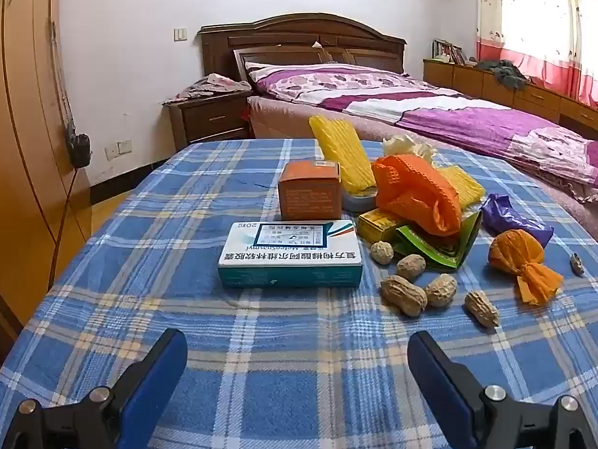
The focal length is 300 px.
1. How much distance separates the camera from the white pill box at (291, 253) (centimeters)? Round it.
19 centimeters
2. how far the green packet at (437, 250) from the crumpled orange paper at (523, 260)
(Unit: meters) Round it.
0.07 meters
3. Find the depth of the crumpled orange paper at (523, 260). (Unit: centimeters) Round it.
18 centimeters
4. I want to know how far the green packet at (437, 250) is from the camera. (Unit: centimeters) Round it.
21 centimeters
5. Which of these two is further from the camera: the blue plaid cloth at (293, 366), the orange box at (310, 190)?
The orange box
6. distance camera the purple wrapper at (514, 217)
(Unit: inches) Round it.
9 inches
